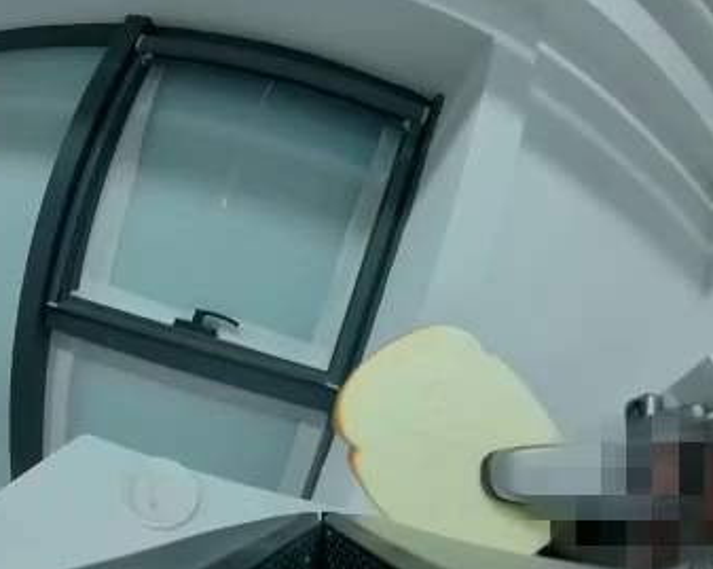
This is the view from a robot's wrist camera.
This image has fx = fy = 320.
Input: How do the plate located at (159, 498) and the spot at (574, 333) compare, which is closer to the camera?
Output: the plate located at (159, 498)
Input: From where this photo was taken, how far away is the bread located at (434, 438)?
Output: 0.145 meters
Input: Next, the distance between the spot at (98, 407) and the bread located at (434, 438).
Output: 1.027 meters
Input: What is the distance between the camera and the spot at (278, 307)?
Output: 0.844 meters
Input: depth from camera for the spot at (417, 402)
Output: 0.154 meters
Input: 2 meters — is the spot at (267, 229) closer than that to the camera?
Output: yes
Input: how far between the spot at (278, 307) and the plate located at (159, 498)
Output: 0.560 meters
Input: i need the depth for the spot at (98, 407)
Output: 0.720 meters
